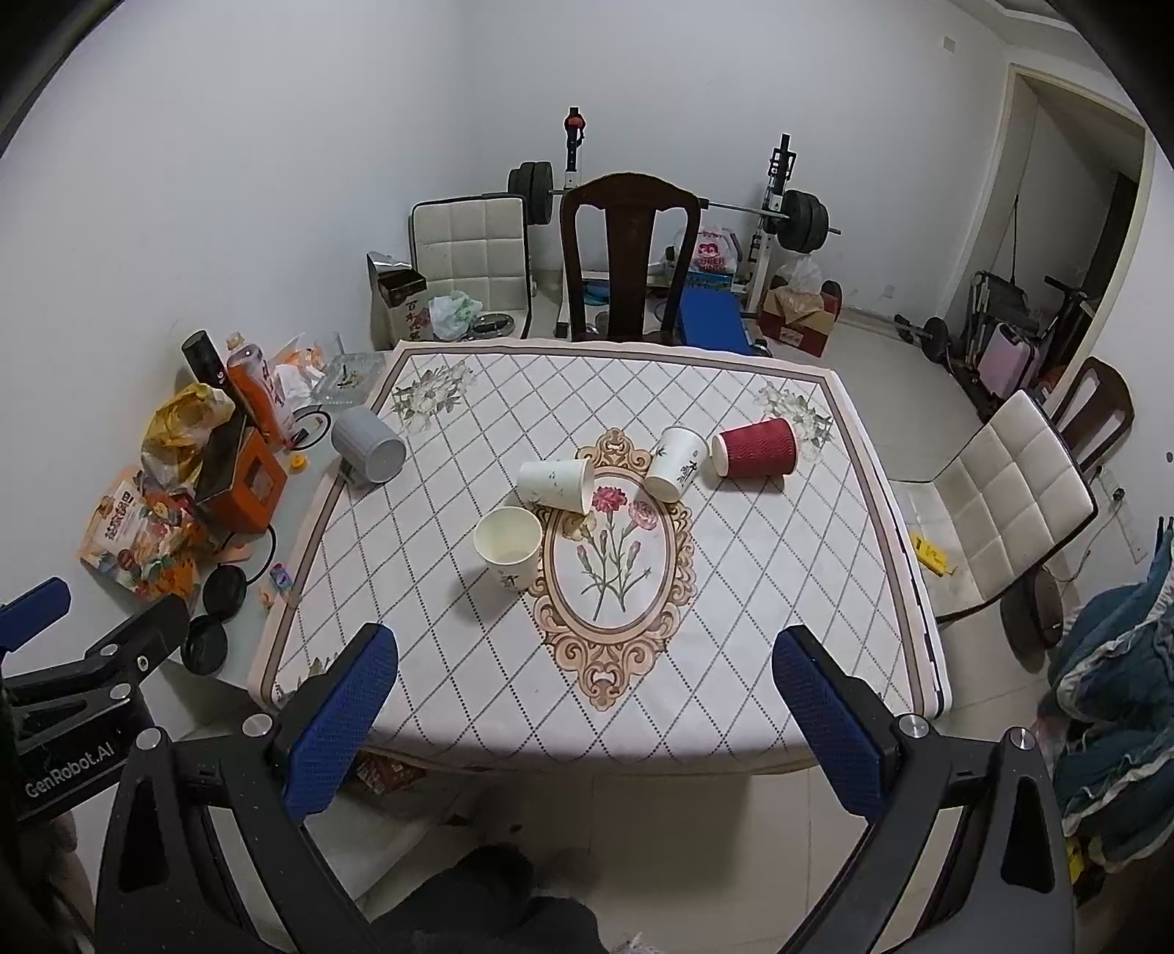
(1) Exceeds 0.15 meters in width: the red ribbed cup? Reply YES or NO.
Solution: NO
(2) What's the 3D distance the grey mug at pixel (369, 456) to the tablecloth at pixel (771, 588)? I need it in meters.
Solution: 0.565 meters
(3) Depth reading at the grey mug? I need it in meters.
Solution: 0.574 meters
